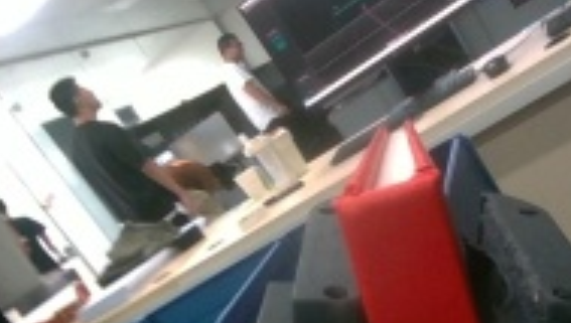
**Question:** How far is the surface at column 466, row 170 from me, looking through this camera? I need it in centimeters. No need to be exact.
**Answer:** ~22 cm

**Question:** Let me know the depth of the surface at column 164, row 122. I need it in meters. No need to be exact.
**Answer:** ~5.08 m

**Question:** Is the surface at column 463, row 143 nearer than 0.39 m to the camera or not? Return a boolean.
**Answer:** true

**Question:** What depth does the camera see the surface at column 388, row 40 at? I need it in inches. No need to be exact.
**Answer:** ~70 in

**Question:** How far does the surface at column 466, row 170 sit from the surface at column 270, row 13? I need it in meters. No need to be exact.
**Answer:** ~1.67 m

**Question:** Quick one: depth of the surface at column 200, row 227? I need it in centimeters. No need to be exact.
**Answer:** ~208 cm

